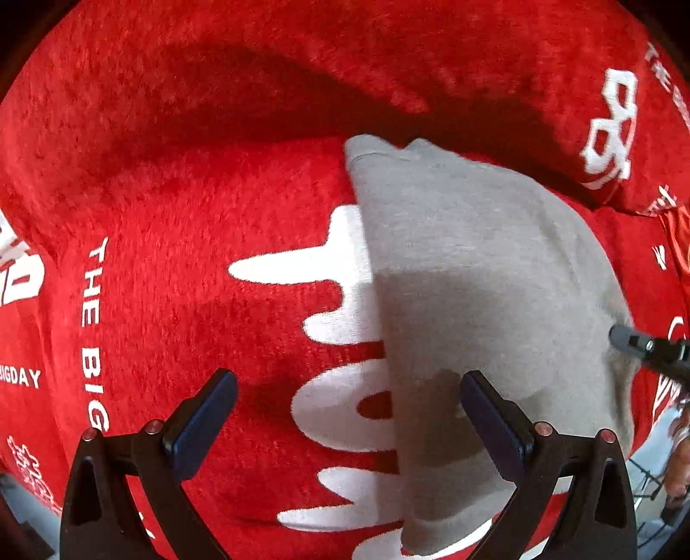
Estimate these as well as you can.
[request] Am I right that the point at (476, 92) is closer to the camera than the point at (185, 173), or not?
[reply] yes
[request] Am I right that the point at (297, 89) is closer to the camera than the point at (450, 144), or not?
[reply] yes
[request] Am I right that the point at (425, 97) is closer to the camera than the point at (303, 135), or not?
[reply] yes
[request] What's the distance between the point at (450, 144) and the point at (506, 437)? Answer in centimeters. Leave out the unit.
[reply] 22.9
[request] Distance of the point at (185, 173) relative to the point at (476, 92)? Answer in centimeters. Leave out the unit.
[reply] 23.6
